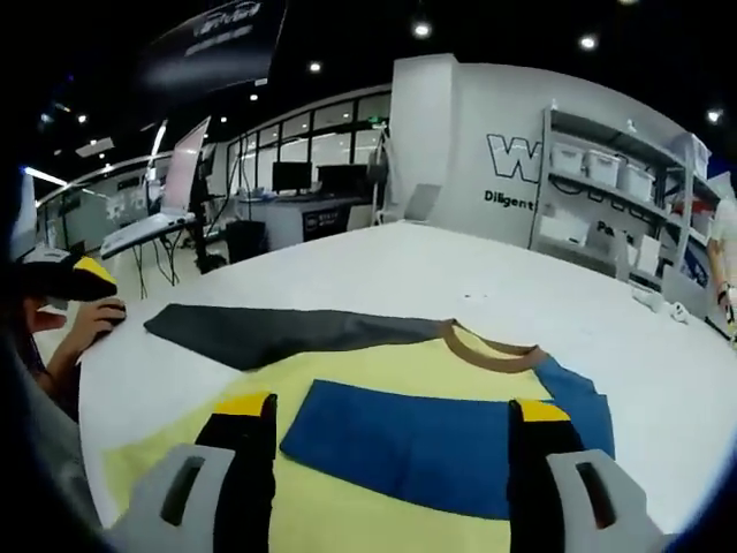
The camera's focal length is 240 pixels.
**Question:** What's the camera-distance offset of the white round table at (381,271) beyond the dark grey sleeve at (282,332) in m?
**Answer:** around 0.214m

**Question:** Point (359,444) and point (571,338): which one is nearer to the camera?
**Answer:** point (359,444)

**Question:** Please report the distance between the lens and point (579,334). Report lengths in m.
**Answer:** around 0.300m

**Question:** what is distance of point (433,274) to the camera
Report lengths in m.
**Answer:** around 0.496m

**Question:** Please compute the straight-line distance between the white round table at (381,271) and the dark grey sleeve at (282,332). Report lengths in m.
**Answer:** around 0.263m

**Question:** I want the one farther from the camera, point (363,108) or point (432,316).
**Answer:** point (363,108)

